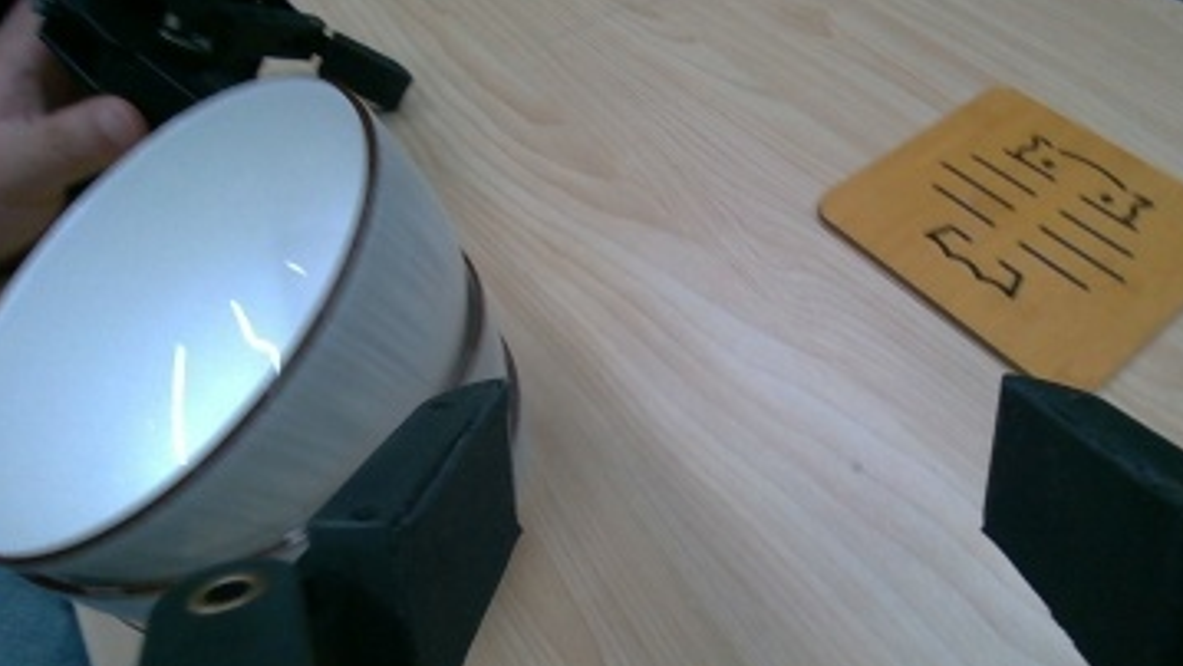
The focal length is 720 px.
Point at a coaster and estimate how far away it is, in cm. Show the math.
Position in the image: (1052, 239)
Opposite edges: (920, 135), (1168, 321)
Size in the image = sqrt((1168 - 920)^2 + (321 - 135)^2) = 310 px
True size: about 13.8 cm
Distance = focal length * true size / size in the image = 720 * 13.8 / 310 = 32.1 cm
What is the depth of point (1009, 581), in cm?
23.4
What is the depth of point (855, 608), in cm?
23.1
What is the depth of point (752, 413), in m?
0.271
